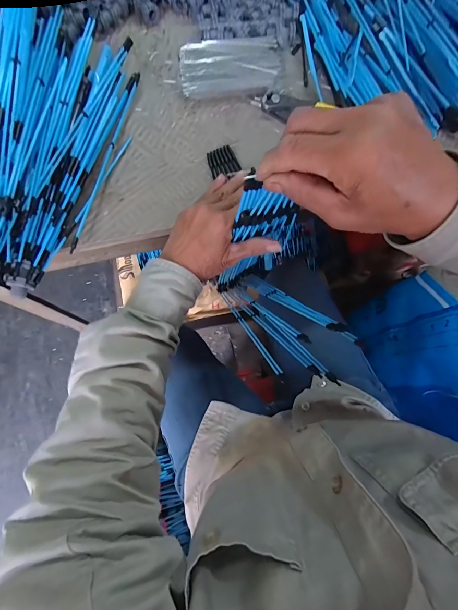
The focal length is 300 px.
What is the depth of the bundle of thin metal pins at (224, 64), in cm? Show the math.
Edge pixels: (179, 71), (281, 63)
Real size ≈ 13.3 cm
Size in pixels = √((281 - 179)² + (71 - 63)²) = 102 px
Distance = focal length · real size / size in pixels = 300 · 13.3 / 102 = 39.1 cm
